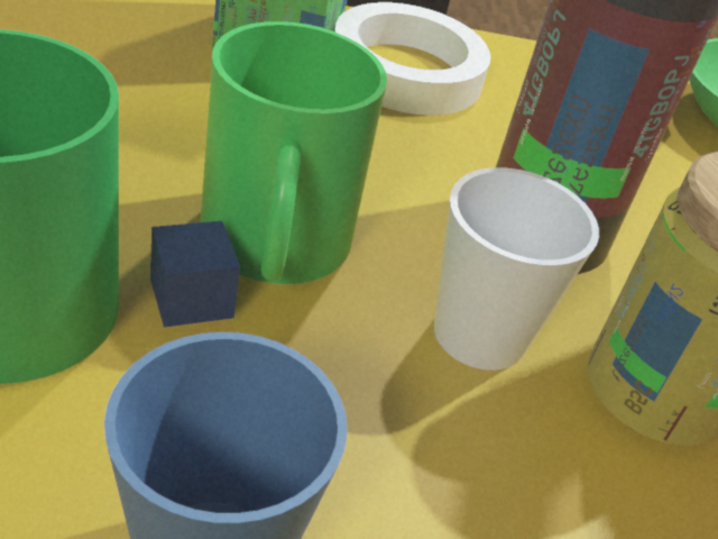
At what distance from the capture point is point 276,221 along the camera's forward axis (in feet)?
1.230

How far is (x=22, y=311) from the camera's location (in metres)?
0.351

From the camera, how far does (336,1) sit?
590mm

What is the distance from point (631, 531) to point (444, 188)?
0.231 m

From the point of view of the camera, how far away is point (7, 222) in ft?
1.055

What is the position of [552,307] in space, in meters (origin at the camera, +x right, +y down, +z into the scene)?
(0.086, 0.017, 0.402)

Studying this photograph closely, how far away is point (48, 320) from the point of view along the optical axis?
36.1cm

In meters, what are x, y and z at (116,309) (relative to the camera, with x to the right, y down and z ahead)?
(-0.106, 0.017, 0.405)

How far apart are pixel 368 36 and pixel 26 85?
30.5cm

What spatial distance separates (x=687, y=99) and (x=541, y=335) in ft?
1.025

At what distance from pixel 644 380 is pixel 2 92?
0.295m

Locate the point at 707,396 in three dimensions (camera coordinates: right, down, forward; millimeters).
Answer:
(148, 54, 380)

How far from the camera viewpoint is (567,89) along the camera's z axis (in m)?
0.425

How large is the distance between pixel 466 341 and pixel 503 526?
0.088 metres

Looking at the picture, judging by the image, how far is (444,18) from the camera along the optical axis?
2.106 feet

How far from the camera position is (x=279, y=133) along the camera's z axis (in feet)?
1.273

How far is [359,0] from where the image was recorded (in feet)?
5.231

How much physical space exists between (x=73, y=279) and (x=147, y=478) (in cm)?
8.9
